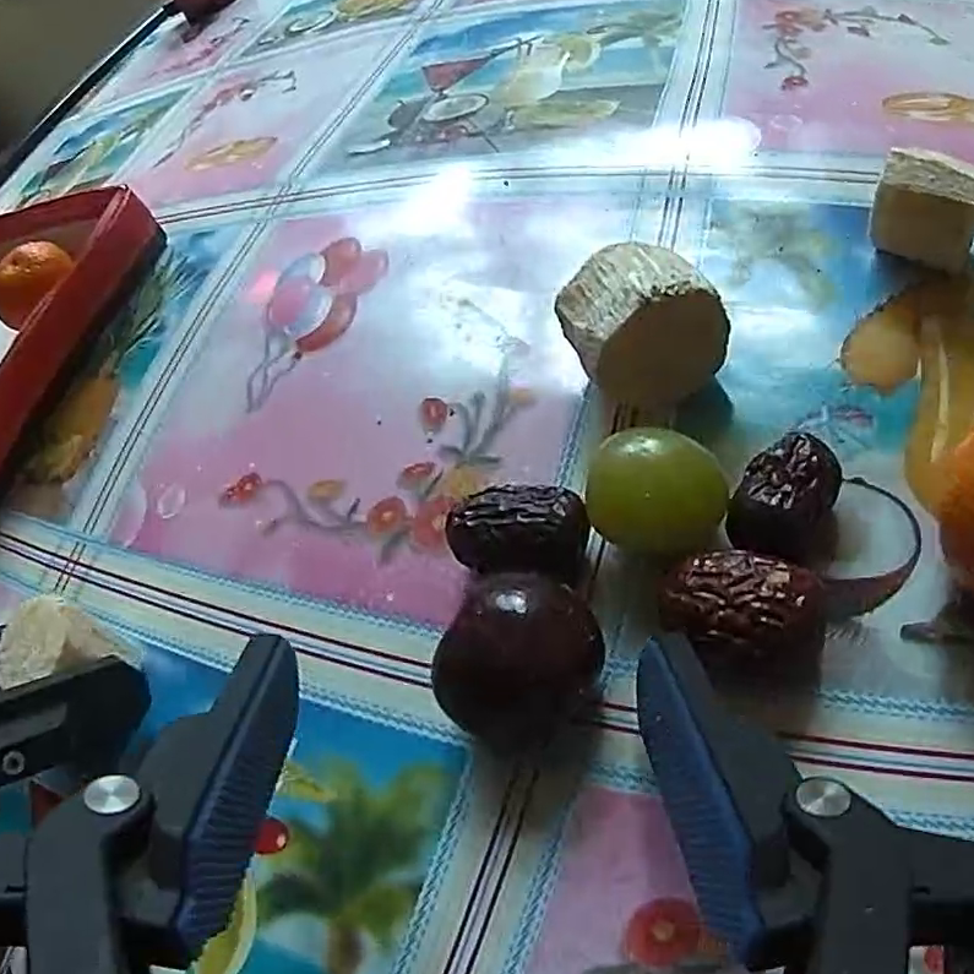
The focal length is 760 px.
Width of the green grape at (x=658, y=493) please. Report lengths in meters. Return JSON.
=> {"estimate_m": 0.026}
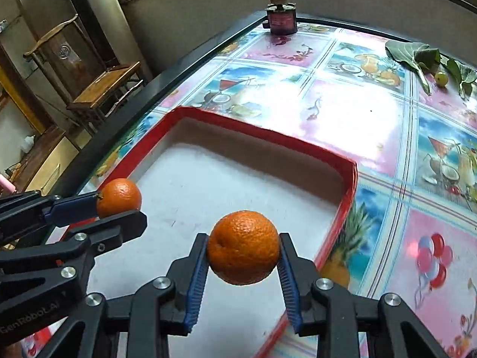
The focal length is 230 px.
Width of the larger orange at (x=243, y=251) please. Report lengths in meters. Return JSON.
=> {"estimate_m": 0.033}
